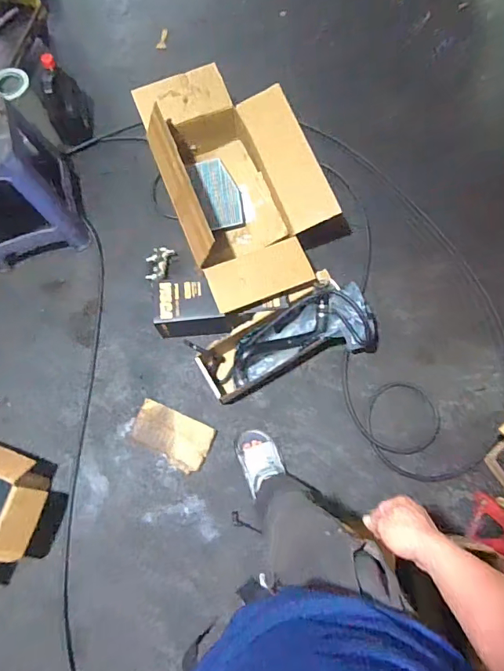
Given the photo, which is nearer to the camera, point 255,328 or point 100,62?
point 255,328

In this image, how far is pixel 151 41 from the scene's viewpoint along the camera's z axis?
2184mm

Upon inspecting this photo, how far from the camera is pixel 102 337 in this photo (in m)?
1.603

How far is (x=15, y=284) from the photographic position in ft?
5.550

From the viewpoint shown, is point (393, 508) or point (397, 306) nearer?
point (393, 508)

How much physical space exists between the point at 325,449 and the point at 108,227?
1.133 metres

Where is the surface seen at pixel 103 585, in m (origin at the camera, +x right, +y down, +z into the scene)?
(-0.442, 0.742, 1.403)

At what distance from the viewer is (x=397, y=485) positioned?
58.27 inches

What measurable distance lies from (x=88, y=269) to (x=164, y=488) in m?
0.846

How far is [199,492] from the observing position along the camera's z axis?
1.445 m

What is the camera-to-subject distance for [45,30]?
2124 mm

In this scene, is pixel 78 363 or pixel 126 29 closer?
pixel 78 363

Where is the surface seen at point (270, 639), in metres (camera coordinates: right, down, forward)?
(0.017, 0.288, 0.450)

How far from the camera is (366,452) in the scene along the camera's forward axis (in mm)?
1501

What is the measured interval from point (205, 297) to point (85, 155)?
903 millimetres

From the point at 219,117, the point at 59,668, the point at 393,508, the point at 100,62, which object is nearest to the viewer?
the point at 393,508

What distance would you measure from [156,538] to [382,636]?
1.125 metres

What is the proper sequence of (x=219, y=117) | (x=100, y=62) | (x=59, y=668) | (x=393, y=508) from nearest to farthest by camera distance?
1. (x=393, y=508)
2. (x=59, y=668)
3. (x=219, y=117)
4. (x=100, y=62)

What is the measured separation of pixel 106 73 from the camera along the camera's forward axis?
83.84 inches

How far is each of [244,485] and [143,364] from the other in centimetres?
52.0

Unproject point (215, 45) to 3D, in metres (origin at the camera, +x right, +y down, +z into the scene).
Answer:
(-0.184, -1.478, 2.203)

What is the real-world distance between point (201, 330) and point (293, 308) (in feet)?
1.021

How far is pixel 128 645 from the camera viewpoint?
4.464 ft
